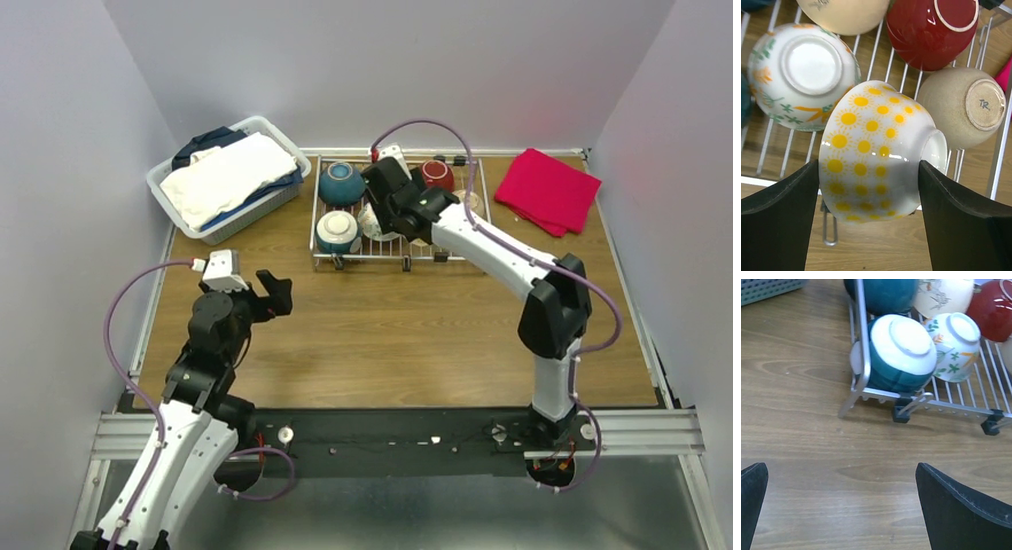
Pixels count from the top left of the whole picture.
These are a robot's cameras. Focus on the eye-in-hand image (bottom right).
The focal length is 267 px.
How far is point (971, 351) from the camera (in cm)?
38.5
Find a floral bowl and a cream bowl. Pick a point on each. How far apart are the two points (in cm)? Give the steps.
Floral bowl: pixel (956, 341), depth ≈ 37.6 cm
Cream bowl: pixel (942, 287), depth ≈ 42.2 cm
Offset in the image plane ≈ 10.4 cm
Depth offset = 42.2 - 37.6 = 4.6 cm
Distance = √(offset in the image plane² + depth offset²) = √(10.4² + 4.6²) = 11.4 cm
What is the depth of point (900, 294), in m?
0.392
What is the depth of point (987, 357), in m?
0.545
